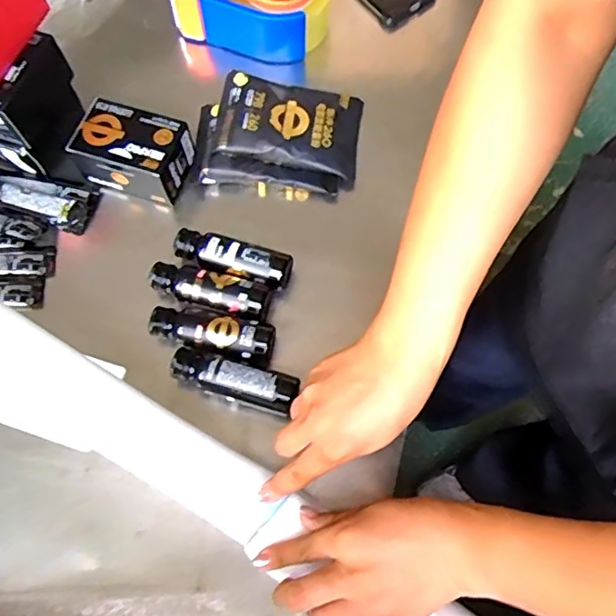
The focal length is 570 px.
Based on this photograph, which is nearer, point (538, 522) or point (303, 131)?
point (538, 522)

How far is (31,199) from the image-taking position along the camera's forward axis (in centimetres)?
57.3

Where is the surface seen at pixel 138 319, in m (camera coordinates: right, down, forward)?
(-0.159, 0.011, 0.537)

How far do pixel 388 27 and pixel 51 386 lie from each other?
0.52 m

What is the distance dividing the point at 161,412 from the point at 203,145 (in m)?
0.27

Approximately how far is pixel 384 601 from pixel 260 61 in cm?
55.6

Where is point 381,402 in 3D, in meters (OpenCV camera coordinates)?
(0.050, 0.064, 0.388)

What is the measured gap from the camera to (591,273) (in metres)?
0.43

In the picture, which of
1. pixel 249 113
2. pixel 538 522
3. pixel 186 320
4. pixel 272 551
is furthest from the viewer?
pixel 249 113

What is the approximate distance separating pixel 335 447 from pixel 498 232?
0.582ft

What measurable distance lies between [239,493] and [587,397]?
0.983 ft

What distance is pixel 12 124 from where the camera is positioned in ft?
1.70

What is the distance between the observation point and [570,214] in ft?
1.48

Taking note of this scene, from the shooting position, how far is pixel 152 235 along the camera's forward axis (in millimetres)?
579

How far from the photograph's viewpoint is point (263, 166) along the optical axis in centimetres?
56.4

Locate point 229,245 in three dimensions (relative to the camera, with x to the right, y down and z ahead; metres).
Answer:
(-0.071, -0.057, 0.521)

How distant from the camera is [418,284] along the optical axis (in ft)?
1.24

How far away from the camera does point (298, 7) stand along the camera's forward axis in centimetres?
58.8

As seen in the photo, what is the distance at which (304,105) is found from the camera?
1.902ft

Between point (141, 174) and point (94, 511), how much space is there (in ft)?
0.99

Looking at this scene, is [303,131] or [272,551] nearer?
[272,551]

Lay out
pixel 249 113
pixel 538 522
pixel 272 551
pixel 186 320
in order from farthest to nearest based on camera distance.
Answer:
pixel 249 113 > pixel 186 320 > pixel 272 551 > pixel 538 522

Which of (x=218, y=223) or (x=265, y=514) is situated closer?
(x=265, y=514)
